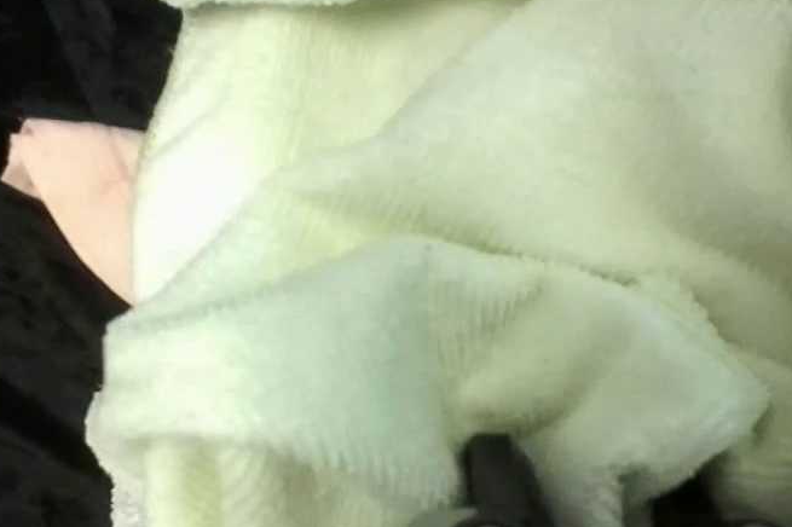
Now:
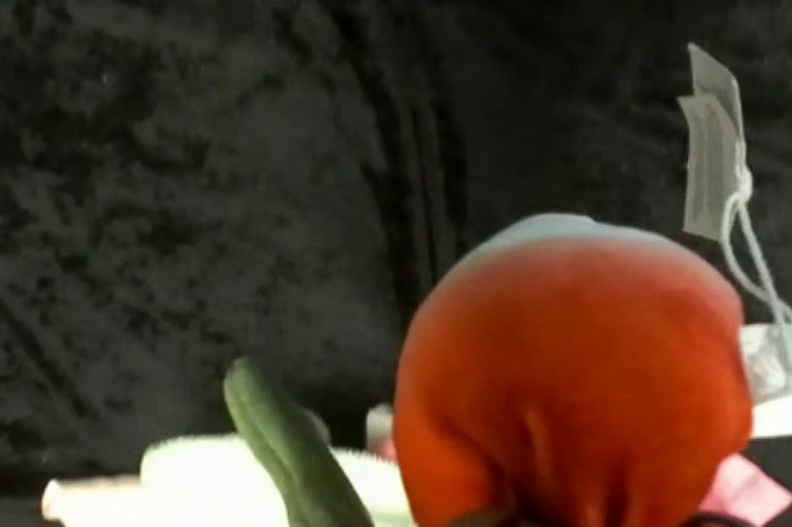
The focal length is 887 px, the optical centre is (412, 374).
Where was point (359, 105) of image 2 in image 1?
out of view
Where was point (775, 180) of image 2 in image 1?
out of view
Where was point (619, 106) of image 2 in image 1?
out of view
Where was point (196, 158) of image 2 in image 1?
out of view
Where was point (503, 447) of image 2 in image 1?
moved
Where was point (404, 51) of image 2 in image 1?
out of view
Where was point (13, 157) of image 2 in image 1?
out of view
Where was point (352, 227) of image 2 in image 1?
out of view
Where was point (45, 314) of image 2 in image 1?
out of view
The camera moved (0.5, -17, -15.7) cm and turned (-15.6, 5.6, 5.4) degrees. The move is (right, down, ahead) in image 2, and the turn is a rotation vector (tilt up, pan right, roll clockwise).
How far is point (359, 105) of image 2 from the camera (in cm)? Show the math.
In image 1: out of view, so can't triangulate
Estimated depth ≈ 30.5 cm
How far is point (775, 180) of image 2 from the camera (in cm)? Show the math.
In image 1: out of view, so can't triangulate
Estimated depth ≈ 31.2 cm
